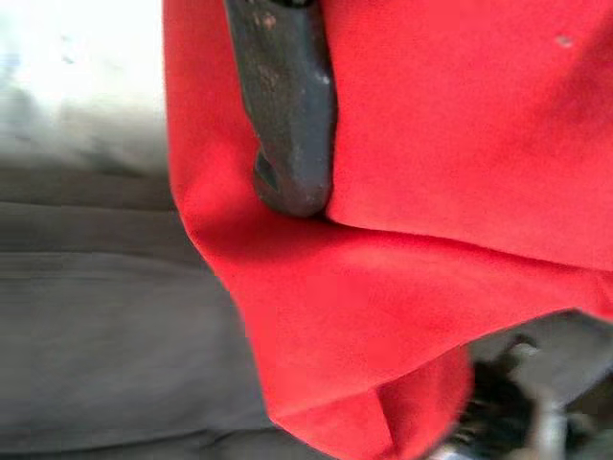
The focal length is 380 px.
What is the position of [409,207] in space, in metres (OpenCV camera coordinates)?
(0.016, -0.003, 0.062)

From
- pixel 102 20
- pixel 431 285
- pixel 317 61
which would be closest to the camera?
pixel 317 61

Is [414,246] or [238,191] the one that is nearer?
[414,246]

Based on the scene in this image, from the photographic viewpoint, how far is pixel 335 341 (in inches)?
3.60

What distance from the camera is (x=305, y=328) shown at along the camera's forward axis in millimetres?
91

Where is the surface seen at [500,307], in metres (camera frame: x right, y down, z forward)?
(0.040, 0.016, 0.077)

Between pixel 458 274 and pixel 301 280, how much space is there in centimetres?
3.2

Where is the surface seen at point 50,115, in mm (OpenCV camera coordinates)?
(-518, -225, 743)

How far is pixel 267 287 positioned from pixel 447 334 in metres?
0.041

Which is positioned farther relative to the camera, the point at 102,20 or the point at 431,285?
the point at 102,20

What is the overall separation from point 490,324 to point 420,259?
2.4 centimetres

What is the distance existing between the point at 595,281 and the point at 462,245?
26 millimetres

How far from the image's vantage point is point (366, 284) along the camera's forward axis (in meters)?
0.078

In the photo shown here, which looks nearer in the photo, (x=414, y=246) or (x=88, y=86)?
(x=414, y=246)

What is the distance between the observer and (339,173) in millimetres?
64

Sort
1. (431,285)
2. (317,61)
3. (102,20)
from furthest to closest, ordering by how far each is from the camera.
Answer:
(102,20), (431,285), (317,61)

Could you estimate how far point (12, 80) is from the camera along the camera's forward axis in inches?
27.01

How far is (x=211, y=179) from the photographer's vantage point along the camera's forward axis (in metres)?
0.097

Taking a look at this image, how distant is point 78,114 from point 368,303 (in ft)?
2.826

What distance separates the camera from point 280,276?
0.275 feet

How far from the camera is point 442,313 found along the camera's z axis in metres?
0.079

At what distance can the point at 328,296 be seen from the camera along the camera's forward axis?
8.4 cm

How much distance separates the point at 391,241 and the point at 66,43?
2.657ft
